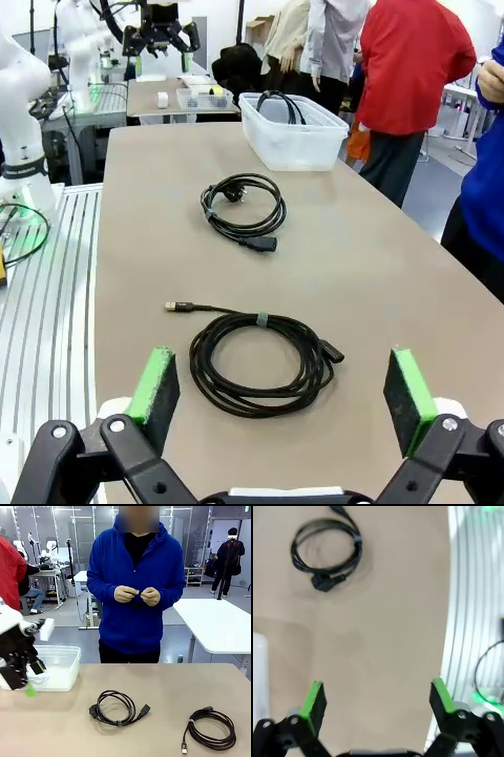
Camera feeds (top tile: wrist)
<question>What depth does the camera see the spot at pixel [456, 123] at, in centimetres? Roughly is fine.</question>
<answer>448 centimetres</answer>
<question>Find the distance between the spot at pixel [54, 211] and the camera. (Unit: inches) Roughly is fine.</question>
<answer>37 inches</answer>
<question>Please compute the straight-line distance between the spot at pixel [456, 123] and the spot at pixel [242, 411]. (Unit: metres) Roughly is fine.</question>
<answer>5.34 metres</answer>
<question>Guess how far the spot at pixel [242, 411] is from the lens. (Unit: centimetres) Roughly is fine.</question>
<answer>36 centimetres</answer>
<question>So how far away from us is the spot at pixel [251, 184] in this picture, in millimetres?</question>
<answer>709 millimetres</answer>
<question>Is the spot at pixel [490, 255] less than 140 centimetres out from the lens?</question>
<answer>yes</answer>
